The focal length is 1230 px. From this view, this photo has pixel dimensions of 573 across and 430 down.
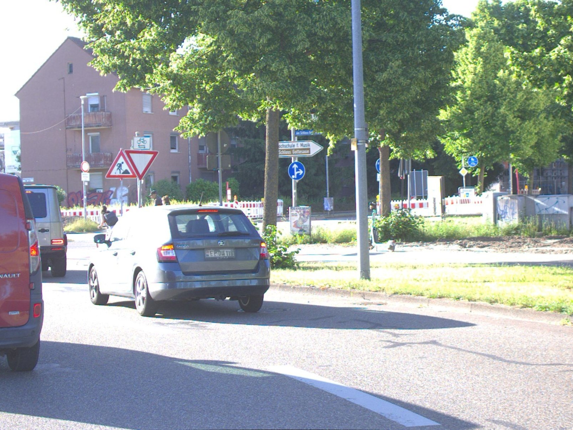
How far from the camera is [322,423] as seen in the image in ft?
26.9

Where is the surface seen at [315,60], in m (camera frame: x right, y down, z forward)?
(0.51, -2.76, 21.99)

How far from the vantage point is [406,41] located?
2333 cm

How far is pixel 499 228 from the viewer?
36.2 m

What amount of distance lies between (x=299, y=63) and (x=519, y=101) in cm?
5196

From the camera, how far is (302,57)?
22.1m

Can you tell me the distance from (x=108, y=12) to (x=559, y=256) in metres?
9.96

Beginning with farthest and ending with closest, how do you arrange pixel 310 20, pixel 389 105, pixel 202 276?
pixel 389 105
pixel 310 20
pixel 202 276

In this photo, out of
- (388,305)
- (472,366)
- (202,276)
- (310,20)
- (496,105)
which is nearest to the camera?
(472,366)

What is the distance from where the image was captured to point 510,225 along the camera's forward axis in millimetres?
36148

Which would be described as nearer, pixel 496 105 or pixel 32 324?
pixel 32 324

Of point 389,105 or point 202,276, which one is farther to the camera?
point 389,105

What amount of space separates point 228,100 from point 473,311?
12843mm

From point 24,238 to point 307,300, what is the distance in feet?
27.3

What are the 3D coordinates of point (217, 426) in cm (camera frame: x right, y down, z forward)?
(-46, 140, 818)

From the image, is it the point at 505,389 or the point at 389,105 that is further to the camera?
the point at 389,105

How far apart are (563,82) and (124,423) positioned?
33.8ft

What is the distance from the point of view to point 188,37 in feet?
75.9

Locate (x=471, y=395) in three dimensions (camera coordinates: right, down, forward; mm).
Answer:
(1379, 1335, 9185)

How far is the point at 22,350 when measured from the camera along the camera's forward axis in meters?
9.77

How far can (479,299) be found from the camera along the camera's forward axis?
1615cm

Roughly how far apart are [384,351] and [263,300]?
15.4 feet

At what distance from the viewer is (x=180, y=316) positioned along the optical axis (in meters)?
15.6
